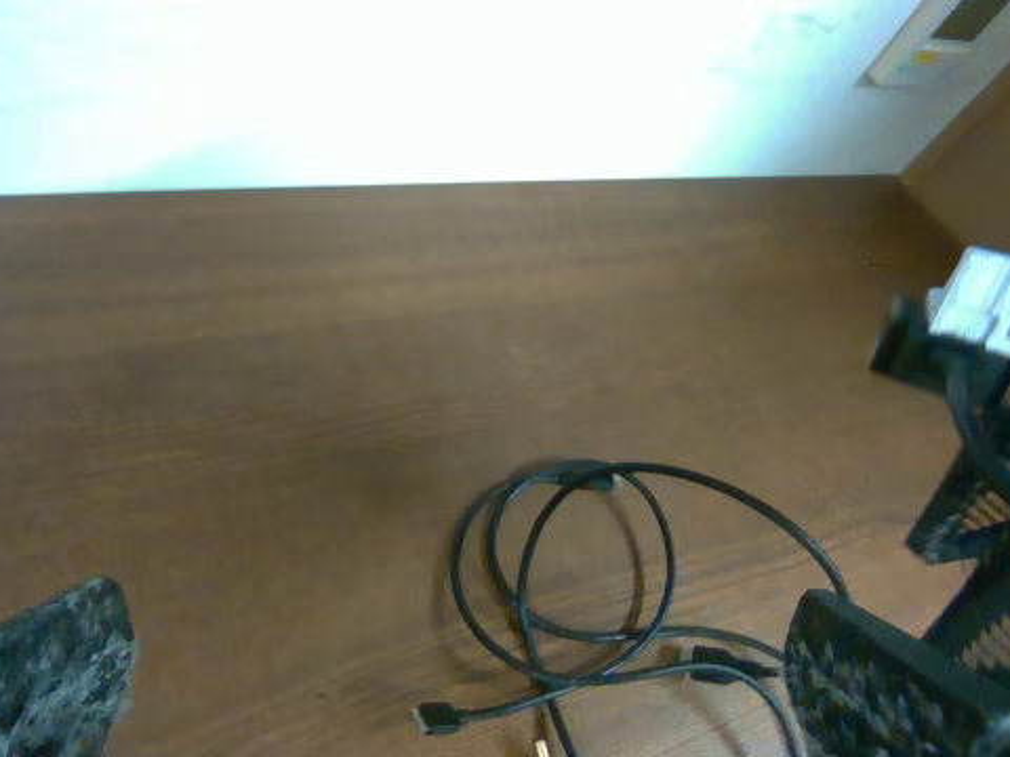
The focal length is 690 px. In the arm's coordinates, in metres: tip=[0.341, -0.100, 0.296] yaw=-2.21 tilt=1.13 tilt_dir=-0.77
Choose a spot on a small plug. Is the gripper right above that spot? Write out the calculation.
Small plug: at (708, 655)
Spot straight below the gripper: below the picture
Error right in the picture ≈ 0.246 m
Error up in the picture ≈ 0.098 m
Picture right, in the arm's axes = (cos(yaw), sin(yaw)) = (cos(-2.21), sin(-2.21)) = (-0.597, -0.803)
Picture up, in the arm's axes = (-sin(yaw), cos(yaw)) = (0.803, -0.597)
Move = error right × picture right + error up × picture up = 0.246 × (-0.597, -0.803) + 0.098 × (0.803, -0.597) = (-0.068, -0.256) m
Target = tip + move = (0.341, -0.100) + (-0.068, -0.256) = (0.273, -0.356) m
Distance to move = √((-0.068)² + (-0.256)²) = 0.265 m
Lined up (within 0.02 m)? 0.265 ≥ 0.02, so no
